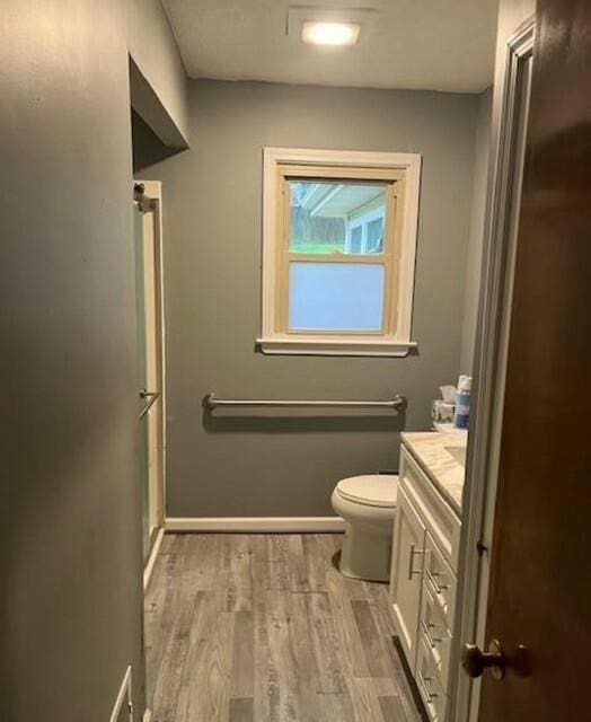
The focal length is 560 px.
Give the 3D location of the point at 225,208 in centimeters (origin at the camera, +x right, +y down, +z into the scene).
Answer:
(-37, -81, 296)

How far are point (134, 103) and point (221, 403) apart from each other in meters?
1.60

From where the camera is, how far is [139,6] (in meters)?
1.62

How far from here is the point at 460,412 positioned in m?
2.64

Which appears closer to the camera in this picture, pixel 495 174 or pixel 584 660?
pixel 584 660

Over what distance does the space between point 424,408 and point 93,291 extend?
7.79ft

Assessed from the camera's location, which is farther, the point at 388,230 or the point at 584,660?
the point at 388,230

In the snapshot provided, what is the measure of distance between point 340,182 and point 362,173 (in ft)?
0.42

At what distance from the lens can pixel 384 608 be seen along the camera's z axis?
102 inches

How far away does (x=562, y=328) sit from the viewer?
0.74 m

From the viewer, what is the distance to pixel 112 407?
1.38m

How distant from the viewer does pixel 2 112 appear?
30.7 inches

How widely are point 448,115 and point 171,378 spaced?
2028mm

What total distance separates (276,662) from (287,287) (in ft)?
5.95

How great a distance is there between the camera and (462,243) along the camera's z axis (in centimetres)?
307

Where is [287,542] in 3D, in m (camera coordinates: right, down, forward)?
(-0.05, 1.02, 3.18)

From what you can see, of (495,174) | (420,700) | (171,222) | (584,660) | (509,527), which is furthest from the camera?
(171,222)

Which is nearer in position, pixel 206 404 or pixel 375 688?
pixel 375 688

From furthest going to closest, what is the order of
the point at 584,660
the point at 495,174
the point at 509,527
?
the point at 495,174
the point at 509,527
the point at 584,660

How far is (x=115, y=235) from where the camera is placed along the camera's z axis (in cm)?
137

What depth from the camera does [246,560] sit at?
2.98m

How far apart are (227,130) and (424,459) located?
6.40ft

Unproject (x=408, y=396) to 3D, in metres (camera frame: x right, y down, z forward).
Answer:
(0.64, 0.20, 3.19)
